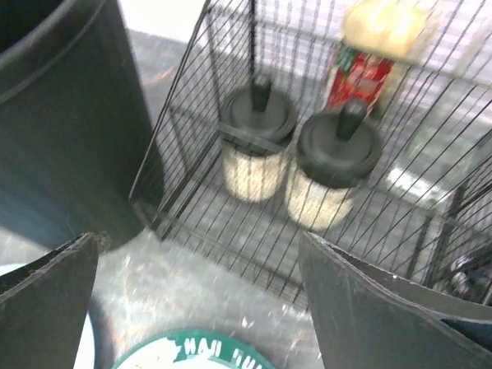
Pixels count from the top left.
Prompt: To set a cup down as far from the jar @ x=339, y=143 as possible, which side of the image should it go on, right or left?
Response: Left.

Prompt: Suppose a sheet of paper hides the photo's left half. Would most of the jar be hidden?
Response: No.

